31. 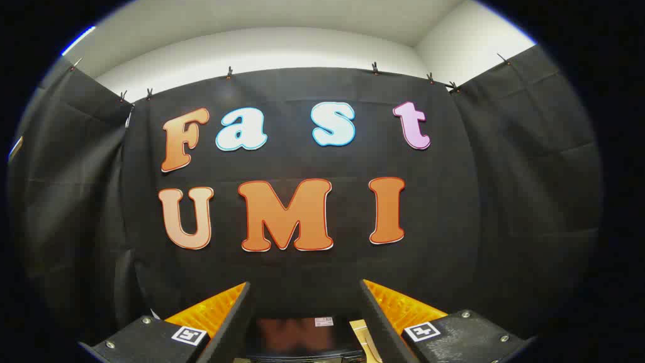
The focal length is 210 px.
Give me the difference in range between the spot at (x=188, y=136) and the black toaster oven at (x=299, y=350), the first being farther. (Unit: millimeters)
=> 450
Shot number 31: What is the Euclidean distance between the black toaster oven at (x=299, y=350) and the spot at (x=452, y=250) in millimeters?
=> 837
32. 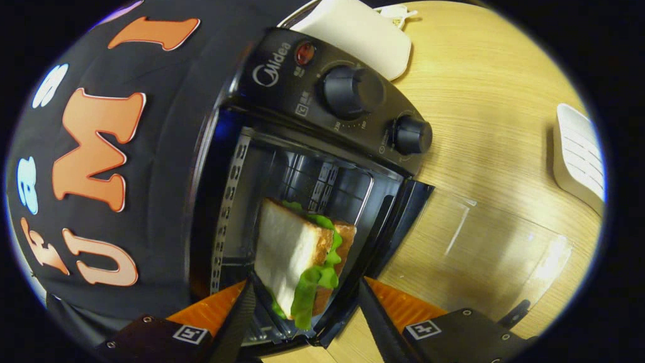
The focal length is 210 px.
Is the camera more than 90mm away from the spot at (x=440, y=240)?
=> yes
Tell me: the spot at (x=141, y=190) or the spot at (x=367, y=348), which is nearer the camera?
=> spot at (x=367, y=348)
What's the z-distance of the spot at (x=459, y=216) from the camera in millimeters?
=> 166
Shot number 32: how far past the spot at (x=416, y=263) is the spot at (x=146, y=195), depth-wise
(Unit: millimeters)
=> 202
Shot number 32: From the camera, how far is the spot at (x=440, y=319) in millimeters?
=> 64
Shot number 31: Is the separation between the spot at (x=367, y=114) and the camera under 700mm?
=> no
